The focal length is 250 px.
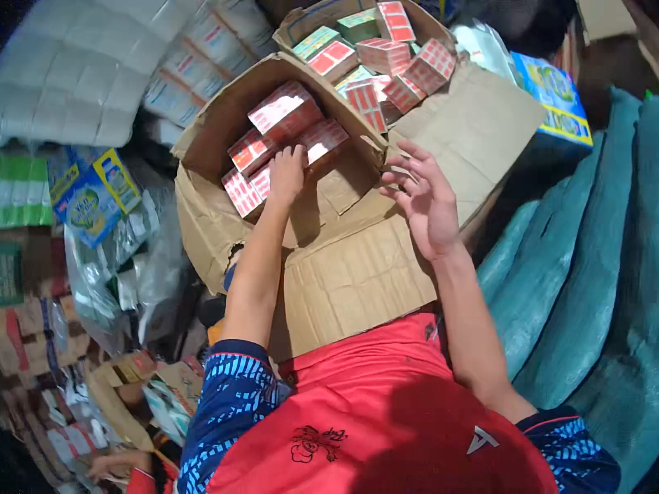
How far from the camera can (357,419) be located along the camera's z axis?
0.234 m

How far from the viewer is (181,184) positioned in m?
0.494

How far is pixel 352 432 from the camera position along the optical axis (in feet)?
0.702

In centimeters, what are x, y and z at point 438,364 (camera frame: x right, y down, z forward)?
(16.1, 17.6, 32.3)

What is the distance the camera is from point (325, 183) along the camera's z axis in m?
0.652

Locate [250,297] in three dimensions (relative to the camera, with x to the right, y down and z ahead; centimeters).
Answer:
(-10.1, 6.4, 30.8)

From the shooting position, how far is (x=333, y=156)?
0.608 metres

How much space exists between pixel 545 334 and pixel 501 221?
0.434 meters

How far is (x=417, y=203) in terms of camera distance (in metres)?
0.330

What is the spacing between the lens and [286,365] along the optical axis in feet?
1.281

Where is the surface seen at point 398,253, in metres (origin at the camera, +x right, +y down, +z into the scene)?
(0.103, 0.010, 0.371)

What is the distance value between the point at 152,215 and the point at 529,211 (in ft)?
3.888

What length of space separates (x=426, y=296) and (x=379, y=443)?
218 millimetres

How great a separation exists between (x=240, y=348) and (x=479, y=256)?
0.692 m

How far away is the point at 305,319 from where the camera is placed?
374 mm

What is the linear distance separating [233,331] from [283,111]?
42.5 centimetres

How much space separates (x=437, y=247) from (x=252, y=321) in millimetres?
243

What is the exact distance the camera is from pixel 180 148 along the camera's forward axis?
1.523ft
